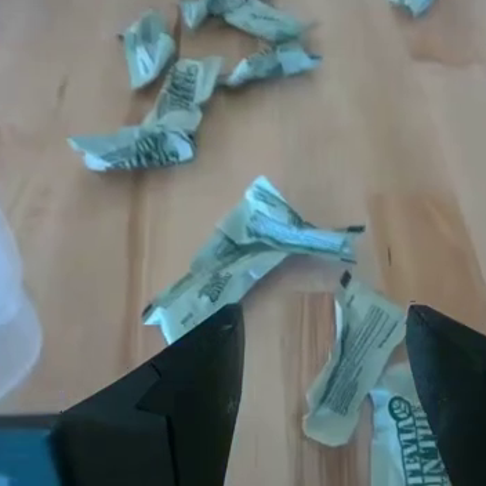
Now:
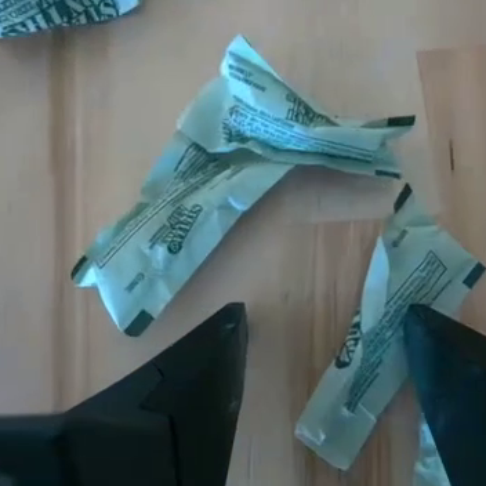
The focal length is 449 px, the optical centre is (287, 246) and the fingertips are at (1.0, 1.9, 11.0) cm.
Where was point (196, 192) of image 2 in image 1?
[228, 266]
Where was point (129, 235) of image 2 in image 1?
[183, 290]
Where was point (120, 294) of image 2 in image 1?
[176, 326]
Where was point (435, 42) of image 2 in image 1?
[377, 184]
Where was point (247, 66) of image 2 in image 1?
[265, 193]
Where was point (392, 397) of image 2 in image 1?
[359, 405]
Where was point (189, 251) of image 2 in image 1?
[223, 301]
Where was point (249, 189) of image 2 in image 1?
[261, 266]
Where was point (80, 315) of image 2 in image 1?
[140, 346]
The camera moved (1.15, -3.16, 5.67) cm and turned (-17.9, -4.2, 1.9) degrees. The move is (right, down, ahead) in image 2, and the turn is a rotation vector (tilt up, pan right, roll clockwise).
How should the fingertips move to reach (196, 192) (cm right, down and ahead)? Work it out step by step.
In image 1: (228, 266)
Lens distortion: small
With the camera's turn undone = (228, 266) rotated by (17.9, 4.2, -1.9) degrees = (258, 125)
Disparity in y = 125 − 192 = -67 px
Pixels from centre = 125 − 246 = -121 px
Depth = (focal length × move down − pixels from centre × move ahead) ÷ disparity = (449 × (-3.16) − (-121) × 5.67) ÷ (-67) = (-1418.84 − (-686.07)) ÷ (-67) = -732.77 ÷ (-67) = 10.9 cm
Right of the camera = (x − centre x) × depth ÷ focal length = (196 − 287) × 10.9 ÷ 449 = -2.2 cm
Down from the camera = (y − centre y) × depth ÷ focal length = (192 − 246) × 10.9 ÷ 449 = -1.3 cm
From the fingertips = (right, down, depth) − fingertips = (-2.2, -1.3, 10.9) − (1.0, 1.9, 11.0) = (-3.2, -3.2, -0.1) cm
Would closing now pinch that exact spot? no
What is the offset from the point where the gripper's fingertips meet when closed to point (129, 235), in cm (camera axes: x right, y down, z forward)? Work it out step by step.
In image 1: (183, 290)
Lens distortion: small
With the camera's turn undone = (183, 290) rotated by (17.9, 4.2, -1.9) degrees = (215, 151)
Disparity in x = 215 − 129 = 86 px
Pixels from centre = 215 − 287 = -72 px
Depth = (focal length × move right − pixels from centre × move ahead) ÷ disparity = (449 × 1.15 − (-72) × 5.67) ÷ 86 = (516.35 − (-408.24)) ÷ 86 = 924.59 ÷ 86 = 10.8 cm
Right of the camera = (x − centre x) × depth ÷ focal length = (129 − 287) × 10.8 ÷ 449 = -3.8 cm
Down from the camera = (y − centre y) × depth ÷ focal length = (235 − 246) × 10.8 ÷ 449 = -0.3 cm
From the fingertips = (right, down, depth) − fingertips = (-3.8, -0.3, 10.8) − (1.0, 1.9, 11.0) = (-4.8, -2.2, -0.2) cm
Would closing now pinch that exact spot? no
